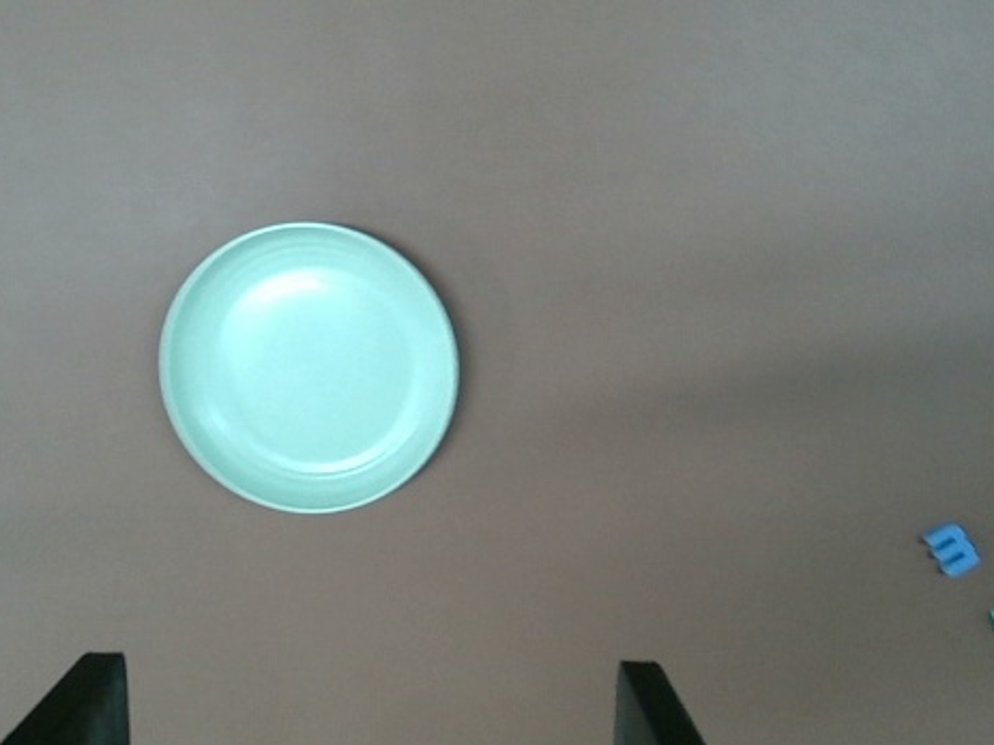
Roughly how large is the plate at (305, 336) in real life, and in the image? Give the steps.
True span: about 20.2 cm
Edge pixels: (159, 368), (458, 368)
Span in pixels = 458 - 159 = 299 px
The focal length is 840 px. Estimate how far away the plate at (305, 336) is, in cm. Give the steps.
Depth = focal length * true span / span in pixels = 840 * 20.2 / 299 = 56.7 cm
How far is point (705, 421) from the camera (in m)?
0.584
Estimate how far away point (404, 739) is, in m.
0.644
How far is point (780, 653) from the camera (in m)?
0.619
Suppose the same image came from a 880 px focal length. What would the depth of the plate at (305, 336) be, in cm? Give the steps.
Depth = focal length * true span / span in pixels = 880 * 20.2 / 299 = 59.5 cm
